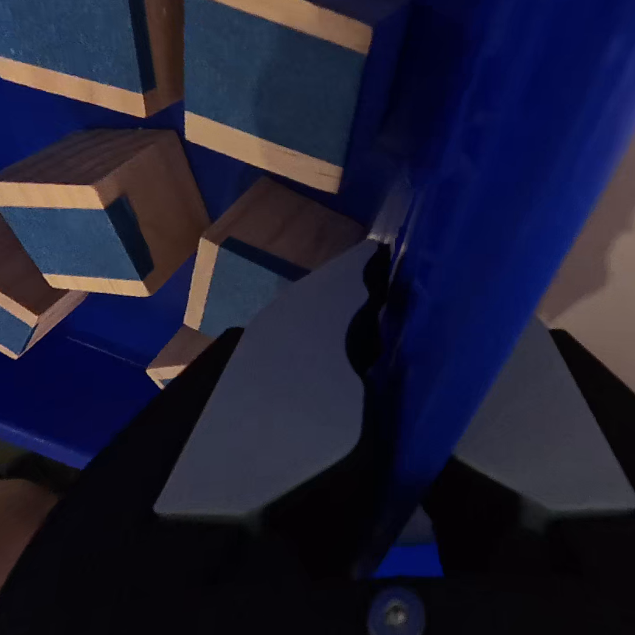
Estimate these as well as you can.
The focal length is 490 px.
the surface at (603, 200) z distance from camera - 13cm
the surface at (148, 144)/the surface at (224, 356) farther from lens - the surface at (148, 144)
estimated 3D distance, the surface at (418, 97) to the surface at (110, 536) - 11cm
distance camera to the surface at (14, 252) - 19cm
distant one of the surface at (418, 97), the surface at (215, 489) - the surface at (418, 97)
lens-to-surface at (110, 536) distance - 7cm
Distance (the surface at (14, 252), the surface at (215, 489)) - 16cm
